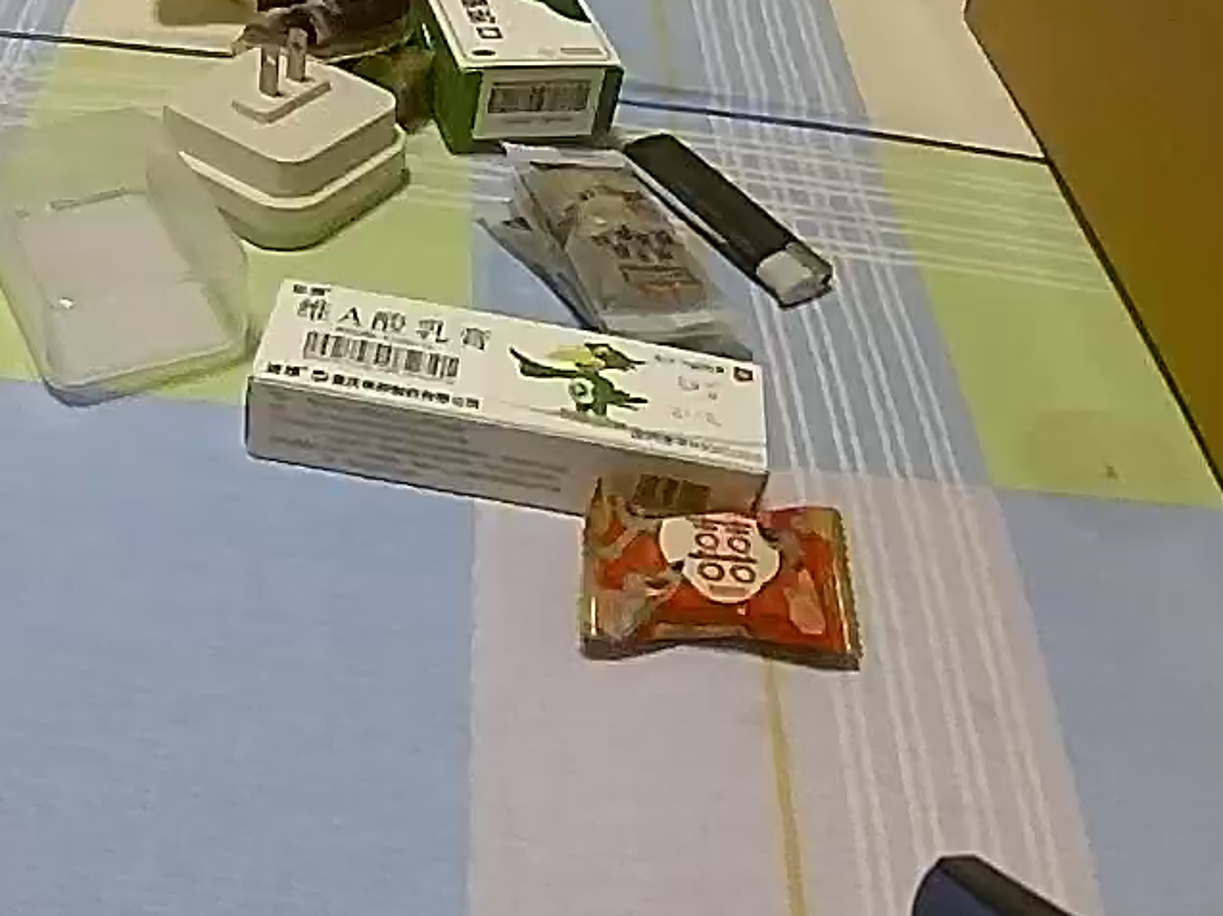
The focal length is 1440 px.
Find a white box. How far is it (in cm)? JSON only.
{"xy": [383, 386], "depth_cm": 33.7}
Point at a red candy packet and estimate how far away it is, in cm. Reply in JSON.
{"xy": [659, 577], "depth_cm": 32.4}
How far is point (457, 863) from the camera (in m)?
0.287
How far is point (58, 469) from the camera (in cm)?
34.3
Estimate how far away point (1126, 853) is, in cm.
30.5
